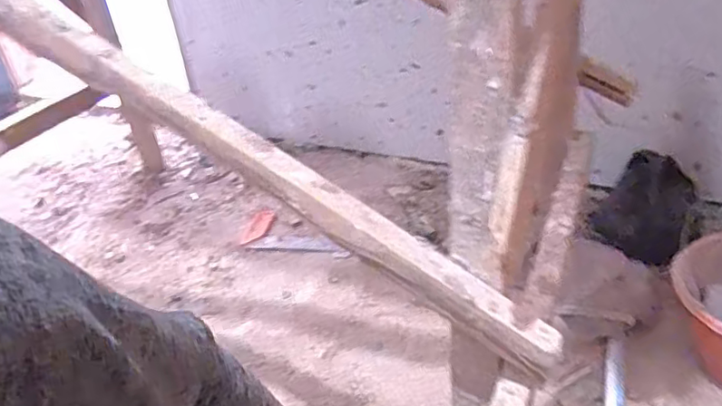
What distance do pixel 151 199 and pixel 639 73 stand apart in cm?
113.1

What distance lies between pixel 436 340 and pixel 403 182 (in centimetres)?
49.3

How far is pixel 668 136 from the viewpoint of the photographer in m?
1.192

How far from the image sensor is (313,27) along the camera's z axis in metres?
1.367

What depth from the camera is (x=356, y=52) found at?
53.90 inches

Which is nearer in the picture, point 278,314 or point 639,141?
point 278,314

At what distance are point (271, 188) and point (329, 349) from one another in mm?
495

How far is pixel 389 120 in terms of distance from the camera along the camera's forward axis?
1.440 m

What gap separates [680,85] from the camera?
113.4cm

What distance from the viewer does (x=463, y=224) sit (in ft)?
1.935

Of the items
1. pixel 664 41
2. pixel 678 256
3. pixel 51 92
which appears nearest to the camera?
pixel 678 256

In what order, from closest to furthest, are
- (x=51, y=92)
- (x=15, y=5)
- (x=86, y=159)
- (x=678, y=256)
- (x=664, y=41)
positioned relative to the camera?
(x=15, y=5) → (x=678, y=256) → (x=664, y=41) → (x=86, y=159) → (x=51, y=92)

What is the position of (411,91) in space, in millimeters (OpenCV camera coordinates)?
(117, -260, 1370)

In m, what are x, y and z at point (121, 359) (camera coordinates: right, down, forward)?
(-0.089, 0.058, 0.220)

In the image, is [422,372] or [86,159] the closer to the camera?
[422,372]

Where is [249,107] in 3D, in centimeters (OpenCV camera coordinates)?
(-29.8, -25.7, 158.4)

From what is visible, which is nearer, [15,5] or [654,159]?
[15,5]

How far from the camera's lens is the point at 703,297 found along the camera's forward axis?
96.5 centimetres

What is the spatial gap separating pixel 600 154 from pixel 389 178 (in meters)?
0.482

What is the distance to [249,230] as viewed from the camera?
4.332 ft

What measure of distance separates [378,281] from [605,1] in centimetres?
67.4

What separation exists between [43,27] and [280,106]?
0.930m

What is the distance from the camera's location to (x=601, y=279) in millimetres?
904
